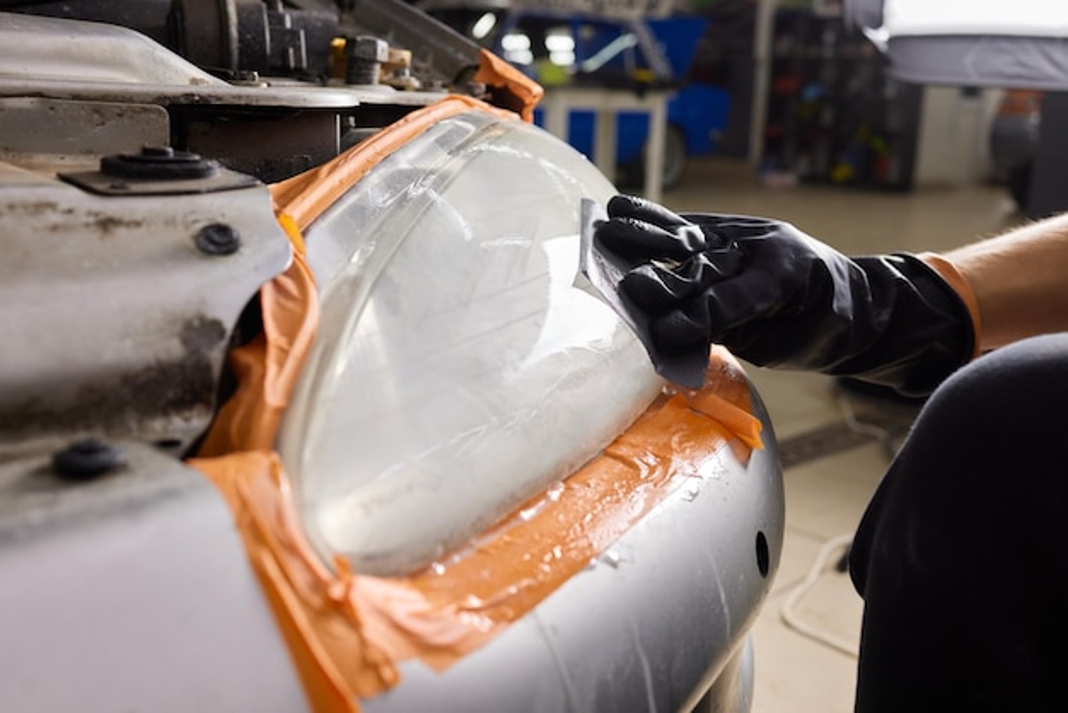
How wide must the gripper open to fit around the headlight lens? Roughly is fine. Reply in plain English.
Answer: I'd estimate 292 mm.
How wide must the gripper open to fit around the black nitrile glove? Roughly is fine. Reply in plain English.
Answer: I'd estimate 102 mm.
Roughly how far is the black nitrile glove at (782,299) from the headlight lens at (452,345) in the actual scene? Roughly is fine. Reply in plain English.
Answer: roughly 286 mm
